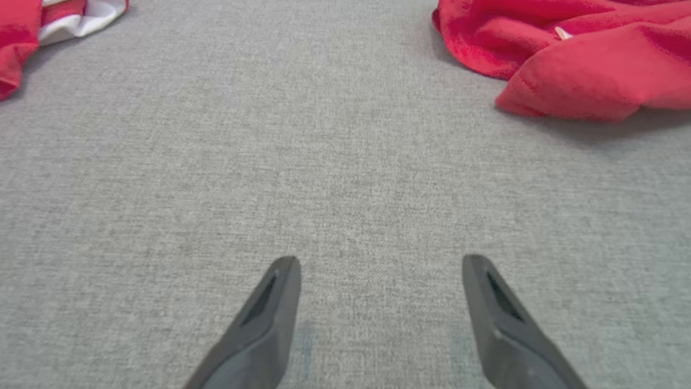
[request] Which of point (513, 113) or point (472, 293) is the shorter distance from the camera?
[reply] In the comparison between point (513, 113) and point (472, 293), the closer to the camera is point (472, 293).
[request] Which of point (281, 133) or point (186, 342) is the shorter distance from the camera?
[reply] In the comparison between point (281, 133) and point (186, 342), the closer to the camera is point (186, 342).
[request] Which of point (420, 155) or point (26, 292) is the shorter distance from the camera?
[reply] In the comparison between point (420, 155) and point (26, 292), the closer to the camera is point (26, 292).
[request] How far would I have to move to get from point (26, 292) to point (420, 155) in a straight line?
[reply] The actual distance between point (26, 292) and point (420, 155) is close to 14.4 centimeters.
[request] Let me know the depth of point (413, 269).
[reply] The depth at point (413, 269) is 13.3 centimeters.
